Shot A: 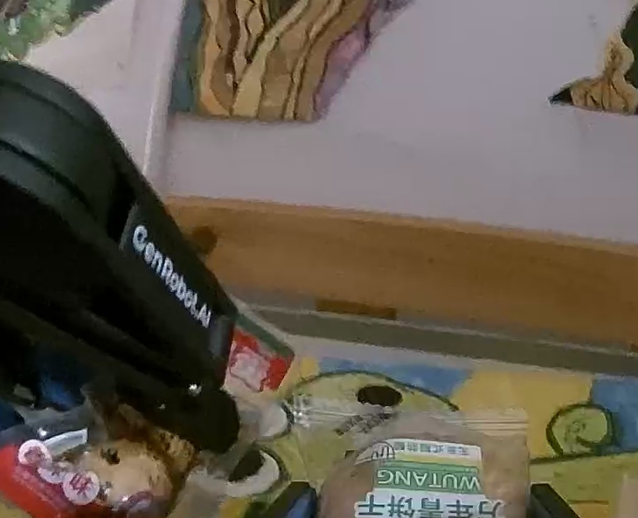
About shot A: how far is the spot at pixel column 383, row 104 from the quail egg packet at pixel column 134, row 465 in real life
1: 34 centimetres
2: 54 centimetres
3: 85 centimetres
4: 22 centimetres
1
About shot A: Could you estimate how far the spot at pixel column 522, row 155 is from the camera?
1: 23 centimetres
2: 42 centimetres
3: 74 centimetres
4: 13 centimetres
2
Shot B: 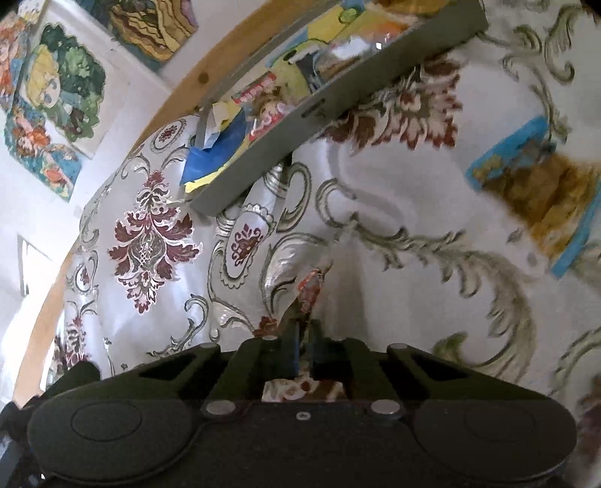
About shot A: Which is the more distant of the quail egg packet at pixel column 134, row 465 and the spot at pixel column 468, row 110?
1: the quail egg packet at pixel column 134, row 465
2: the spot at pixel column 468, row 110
2
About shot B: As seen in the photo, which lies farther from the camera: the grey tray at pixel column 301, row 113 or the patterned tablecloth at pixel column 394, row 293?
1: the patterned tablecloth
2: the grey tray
2
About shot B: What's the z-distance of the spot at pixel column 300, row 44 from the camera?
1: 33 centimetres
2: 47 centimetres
1
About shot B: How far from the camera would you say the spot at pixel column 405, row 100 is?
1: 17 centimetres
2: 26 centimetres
1
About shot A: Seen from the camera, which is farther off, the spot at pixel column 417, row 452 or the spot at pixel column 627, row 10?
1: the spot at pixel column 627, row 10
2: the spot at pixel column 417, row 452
1
